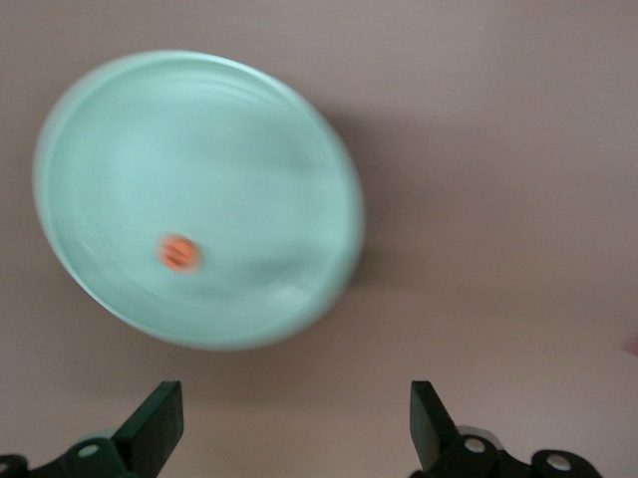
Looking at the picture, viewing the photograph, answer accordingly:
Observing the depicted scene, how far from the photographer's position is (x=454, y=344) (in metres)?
0.334

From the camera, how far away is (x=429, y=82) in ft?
0.809

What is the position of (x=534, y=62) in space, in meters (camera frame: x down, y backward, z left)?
(-0.116, -0.244, -0.136)

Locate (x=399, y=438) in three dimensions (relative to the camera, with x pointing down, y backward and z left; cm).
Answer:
(19.3, -37.9, -7.6)

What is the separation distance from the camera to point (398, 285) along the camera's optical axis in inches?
12.12

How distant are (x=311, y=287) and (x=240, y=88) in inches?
5.50

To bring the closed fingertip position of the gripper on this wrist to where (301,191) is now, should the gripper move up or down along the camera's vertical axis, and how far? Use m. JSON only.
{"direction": "up", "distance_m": 0.098}

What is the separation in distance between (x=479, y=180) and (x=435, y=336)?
0.449ft

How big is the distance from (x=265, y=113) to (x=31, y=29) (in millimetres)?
143

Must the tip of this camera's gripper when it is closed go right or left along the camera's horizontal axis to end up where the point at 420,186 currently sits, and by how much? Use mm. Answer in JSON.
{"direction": "right", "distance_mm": 80}

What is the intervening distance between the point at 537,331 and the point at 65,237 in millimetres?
376

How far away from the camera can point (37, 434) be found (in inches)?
14.05

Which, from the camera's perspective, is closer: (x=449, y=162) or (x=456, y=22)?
(x=456, y=22)

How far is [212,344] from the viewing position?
28.9 cm

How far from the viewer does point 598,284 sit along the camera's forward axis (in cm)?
31.5

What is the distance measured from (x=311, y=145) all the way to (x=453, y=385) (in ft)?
0.839

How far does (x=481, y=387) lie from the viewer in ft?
1.170

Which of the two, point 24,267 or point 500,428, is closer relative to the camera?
point 24,267

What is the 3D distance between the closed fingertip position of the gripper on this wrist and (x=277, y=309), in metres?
0.125

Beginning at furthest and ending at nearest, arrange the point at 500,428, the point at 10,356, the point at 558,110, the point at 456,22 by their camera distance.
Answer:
the point at 500,428 > the point at 10,356 > the point at 558,110 > the point at 456,22

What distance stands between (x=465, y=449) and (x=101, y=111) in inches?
10.03

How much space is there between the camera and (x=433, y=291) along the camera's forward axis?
0.311 metres

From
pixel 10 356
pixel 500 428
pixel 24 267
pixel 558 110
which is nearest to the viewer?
pixel 558 110

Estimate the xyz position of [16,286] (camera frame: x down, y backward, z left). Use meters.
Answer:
(0.033, -0.294, 0.234)

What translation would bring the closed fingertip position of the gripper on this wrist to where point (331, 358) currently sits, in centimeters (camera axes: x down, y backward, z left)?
(3.8, -17.1, -1.8)

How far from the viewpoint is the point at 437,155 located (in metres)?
0.267
